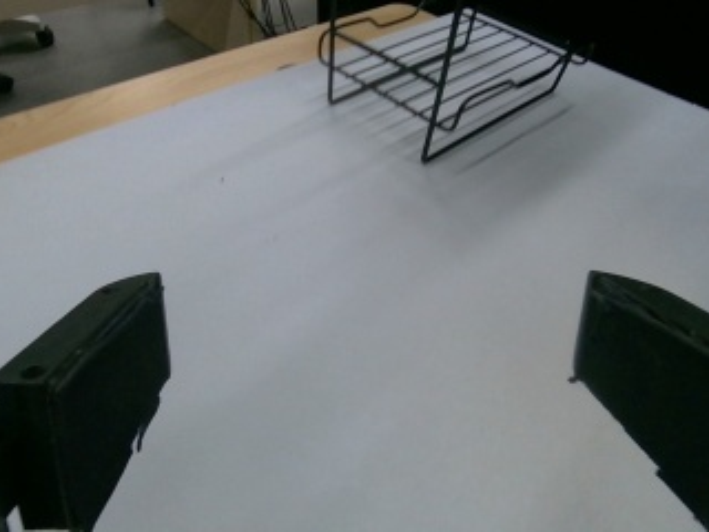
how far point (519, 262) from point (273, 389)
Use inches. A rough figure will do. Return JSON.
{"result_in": 7}

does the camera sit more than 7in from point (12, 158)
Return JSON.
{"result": true}

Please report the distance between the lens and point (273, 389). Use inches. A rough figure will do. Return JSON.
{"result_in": 9}

